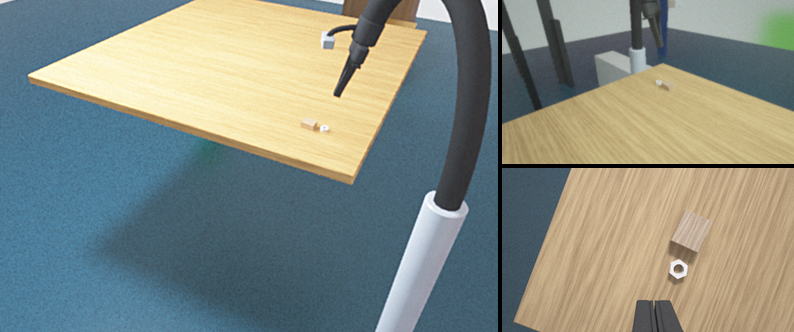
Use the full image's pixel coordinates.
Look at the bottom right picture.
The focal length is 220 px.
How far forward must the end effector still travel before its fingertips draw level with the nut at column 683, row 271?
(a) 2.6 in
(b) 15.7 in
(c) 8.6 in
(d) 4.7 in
(d)
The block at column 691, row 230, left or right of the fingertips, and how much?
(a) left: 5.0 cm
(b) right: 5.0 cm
(b)
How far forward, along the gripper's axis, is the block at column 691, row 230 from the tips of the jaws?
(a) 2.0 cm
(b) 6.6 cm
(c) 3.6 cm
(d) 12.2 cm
(d)
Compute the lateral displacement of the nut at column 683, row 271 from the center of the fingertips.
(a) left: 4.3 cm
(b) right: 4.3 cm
(b)
